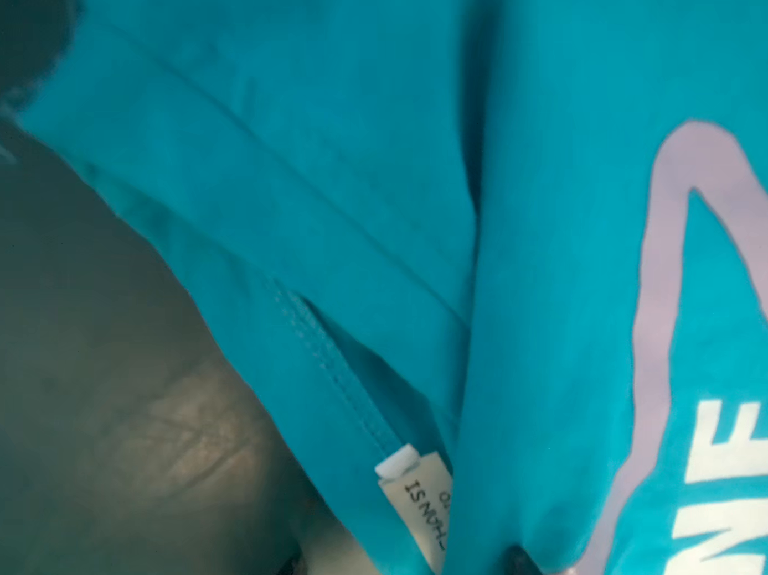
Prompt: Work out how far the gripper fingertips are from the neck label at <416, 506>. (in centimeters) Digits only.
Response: 1.3

